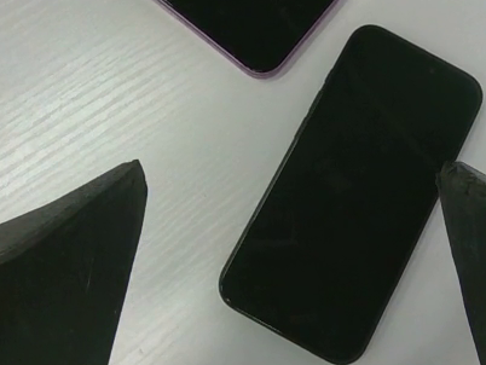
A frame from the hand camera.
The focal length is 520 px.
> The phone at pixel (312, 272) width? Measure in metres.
0.069 metres, roughly.
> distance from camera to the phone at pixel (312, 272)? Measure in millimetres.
It's 228 millimetres away.
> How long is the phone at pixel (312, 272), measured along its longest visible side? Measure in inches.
5.7 inches.
